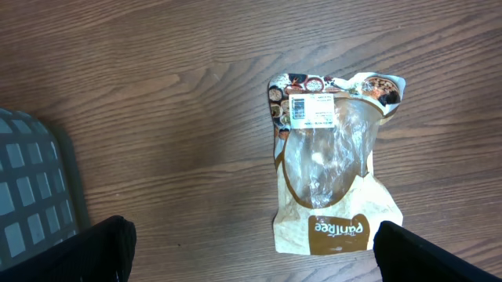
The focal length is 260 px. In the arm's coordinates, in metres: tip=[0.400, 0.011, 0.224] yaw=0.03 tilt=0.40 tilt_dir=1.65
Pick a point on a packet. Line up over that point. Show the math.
Packet: pixel (330, 110)
Spot straight below the gripper: (254, 158)
Offset right in the image ~ 0.083 m
Offset up in the image ~ 0.059 m
Image right, in the arm's axes = (cos(yaw), sin(yaw)) = (cos(0.03), sin(0.03)) = (1.000, 0.030)
Image up, in the arm's axes = (-sin(yaw), cos(yaw)) = (-0.030, 1.000)
Move = offset right * image right + offset up * image up = 0.083 * (1.000, 0.030) + 0.059 * (-0.030, 1.000) = (0.081, 0.061) m
New position = tip + move = (0.400, 0.011) + (0.081, 0.061) = (0.481, 0.072) m
Length of the move = sqrt(0.081**2 + 0.061**2) = 0.101 m
Lined up before moving (within 0.02 m)? 0.101 >= 0.02, so no
